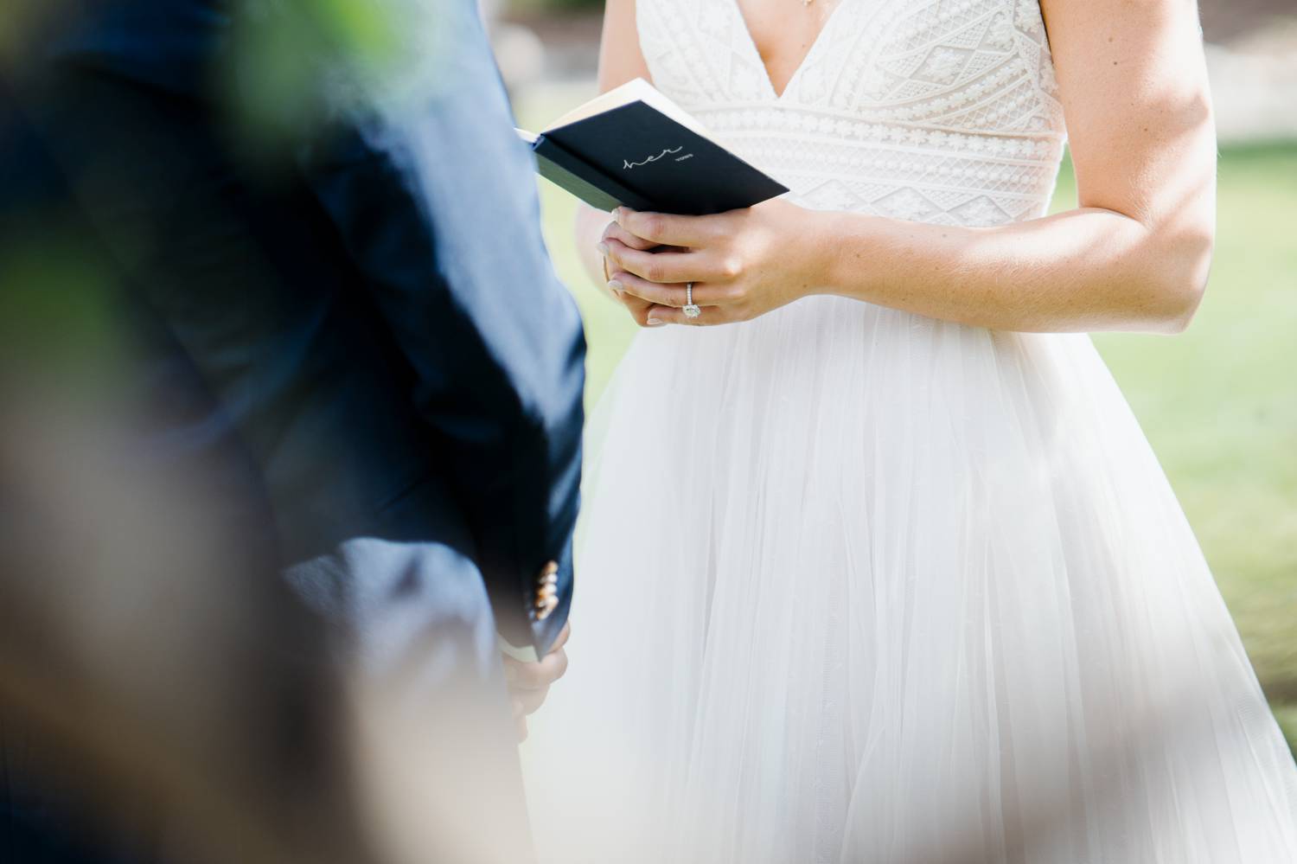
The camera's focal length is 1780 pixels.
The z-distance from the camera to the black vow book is 939 millimetres.
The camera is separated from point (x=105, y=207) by 823 millimetres.
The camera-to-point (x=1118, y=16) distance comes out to 966 millimetres.
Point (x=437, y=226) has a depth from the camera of 836 millimetres.
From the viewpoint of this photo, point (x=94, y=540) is 857 millimetres away.
